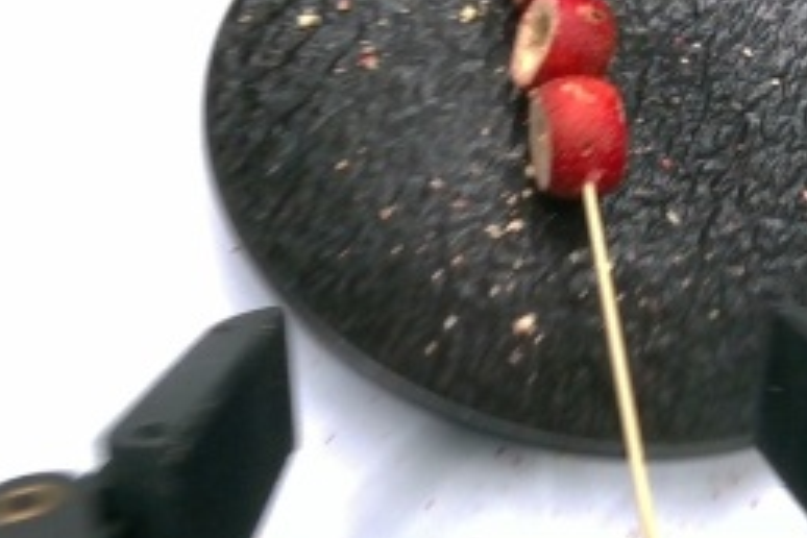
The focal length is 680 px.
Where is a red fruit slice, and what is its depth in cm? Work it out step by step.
Position in the image: (567, 26)
Endpoints: (517, 37), (614, 37)
Span in pixels = 614 - 517 = 97 px
True span ≈ 2.8 cm
Distance from the camera = focal length * true span / span in pixels = 680 * 2.8 / 97 = 19.6 cm
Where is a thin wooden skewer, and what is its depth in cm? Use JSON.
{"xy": [630, 426], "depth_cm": 14.2}
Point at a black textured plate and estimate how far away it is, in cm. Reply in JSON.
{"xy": [792, 198], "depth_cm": 18.9}
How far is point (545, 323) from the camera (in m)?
0.163
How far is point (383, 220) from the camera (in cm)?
17.2
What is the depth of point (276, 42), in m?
0.189
